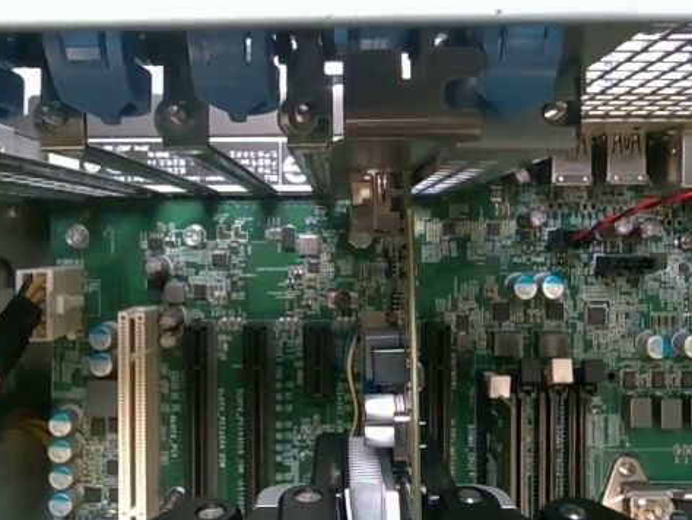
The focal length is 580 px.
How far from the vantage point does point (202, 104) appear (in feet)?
0.301

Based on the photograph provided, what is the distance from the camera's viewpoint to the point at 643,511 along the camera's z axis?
0.200 meters

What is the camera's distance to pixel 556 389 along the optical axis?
196mm

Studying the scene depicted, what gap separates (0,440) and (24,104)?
0.140 meters

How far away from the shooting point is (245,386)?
0.201 m

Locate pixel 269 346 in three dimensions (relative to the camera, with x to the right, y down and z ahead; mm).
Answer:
(-27, 30, 200)

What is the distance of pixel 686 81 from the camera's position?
0.129m

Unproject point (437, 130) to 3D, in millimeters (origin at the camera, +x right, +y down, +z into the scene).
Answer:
(14, -20, 91)

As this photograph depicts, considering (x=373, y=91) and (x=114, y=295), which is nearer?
(x=373, y=91)

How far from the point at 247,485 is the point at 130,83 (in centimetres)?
16.1

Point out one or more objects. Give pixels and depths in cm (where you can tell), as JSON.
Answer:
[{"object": "motherboard", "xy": [234, 259], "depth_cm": 20.1}, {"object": "gpu", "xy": [410, 319]}]

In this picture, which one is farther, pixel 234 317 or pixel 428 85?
pixel 234 317

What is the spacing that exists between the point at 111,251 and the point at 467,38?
0.155m

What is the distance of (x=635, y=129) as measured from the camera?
18.0 cm

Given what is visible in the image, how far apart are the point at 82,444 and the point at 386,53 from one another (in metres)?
0.179

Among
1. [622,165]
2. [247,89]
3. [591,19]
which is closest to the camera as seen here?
[591,19]

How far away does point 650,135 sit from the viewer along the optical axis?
7.35 inches

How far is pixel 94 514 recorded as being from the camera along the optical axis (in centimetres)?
20.2
